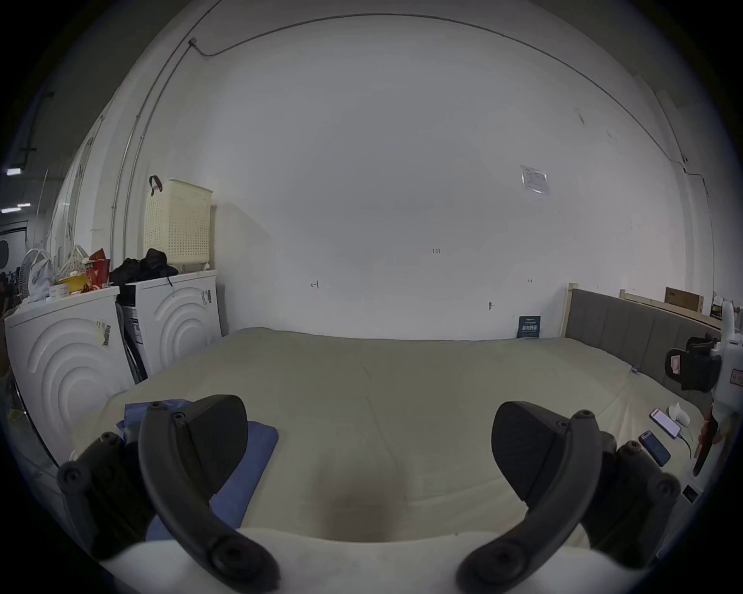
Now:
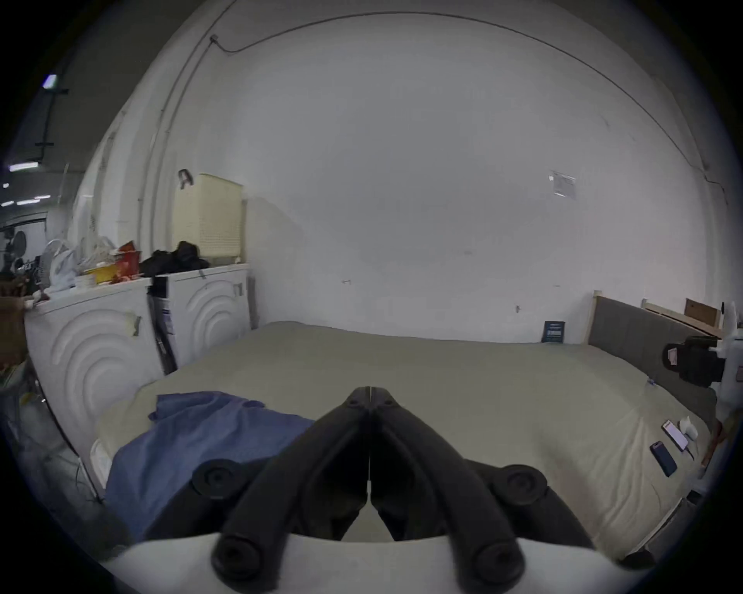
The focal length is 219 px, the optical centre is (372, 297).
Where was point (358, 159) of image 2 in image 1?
[325, 161]
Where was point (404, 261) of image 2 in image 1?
[372, 262]
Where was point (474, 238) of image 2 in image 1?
[443, 236]
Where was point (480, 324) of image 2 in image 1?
[453, 323]
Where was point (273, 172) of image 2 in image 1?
[242, 176]
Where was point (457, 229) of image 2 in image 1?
[425, 227]
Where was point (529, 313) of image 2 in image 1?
[503, 309]
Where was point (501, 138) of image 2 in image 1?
[470, 135]
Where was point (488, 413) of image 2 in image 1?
[458, 415]
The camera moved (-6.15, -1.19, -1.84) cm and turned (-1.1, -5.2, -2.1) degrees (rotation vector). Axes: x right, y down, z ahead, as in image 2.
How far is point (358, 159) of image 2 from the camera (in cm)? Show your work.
Match in image 1: (325, 161)
Lens distortion: too large to triangulate
Depth by eye: about 107.0 cm
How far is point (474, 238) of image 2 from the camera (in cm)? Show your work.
Match in image 1: (443, 236)
Lens distortion: too large to triangulate
Depth by eye: about 105.6 cm
